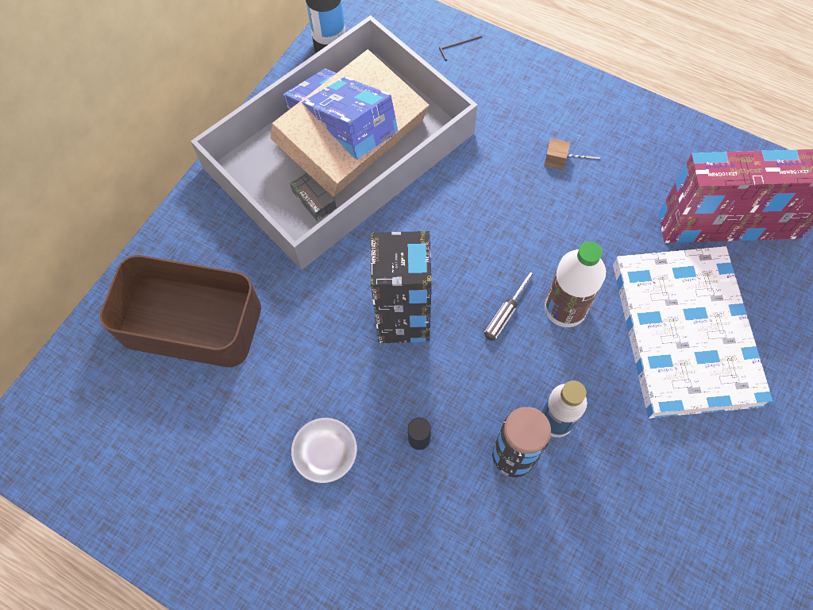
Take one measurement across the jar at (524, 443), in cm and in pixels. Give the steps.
Real size ≈ 5.7 cm
Opposite edges: (500, 431), (542, 452)
Apparent size = √((542 − 500)² + (452 − 431)²) = 47 px
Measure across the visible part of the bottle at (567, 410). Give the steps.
Real size ≈ 4.7 cm
Opposite edges: (548, 397), (579, 419)
Apparent size = √((579 − 548)² + (419 − 397)²) = 38 px
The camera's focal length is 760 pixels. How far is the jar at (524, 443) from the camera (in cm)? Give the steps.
Distance = focal length × real size ÷ apparent size = 760 × 5.7 ÷ 47 = 92.2 cm
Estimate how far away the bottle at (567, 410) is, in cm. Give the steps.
Distance = focal length × real size ÷ apparent size = 760 × 4.7 ÷ 38 = 94.0 cm
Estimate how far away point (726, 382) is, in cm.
107.2
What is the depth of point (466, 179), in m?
1.249
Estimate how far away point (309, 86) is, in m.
1.232
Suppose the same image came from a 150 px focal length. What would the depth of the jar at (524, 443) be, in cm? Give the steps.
Distance = focal length × real size ÷ apparent size = 150 × 5.7 ÷ 47 = 18.2 cm
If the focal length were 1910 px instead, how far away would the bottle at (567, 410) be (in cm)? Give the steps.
Distance = focal length × real size ÷ apparent size = 1910 × 4.7 ÷ 38 = 236.2 cm
